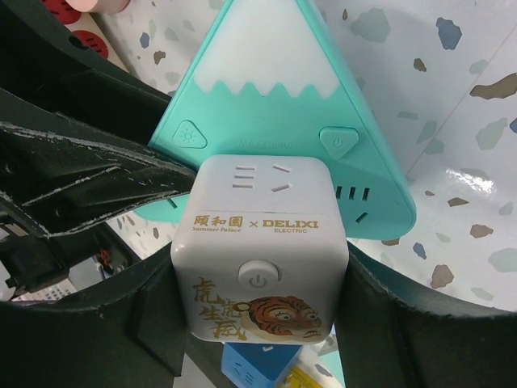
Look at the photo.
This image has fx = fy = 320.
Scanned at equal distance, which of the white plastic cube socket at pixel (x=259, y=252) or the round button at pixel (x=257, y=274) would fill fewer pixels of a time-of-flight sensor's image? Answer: The round button
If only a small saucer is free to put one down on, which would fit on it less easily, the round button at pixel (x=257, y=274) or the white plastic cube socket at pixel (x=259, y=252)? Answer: The white plastic cube socket
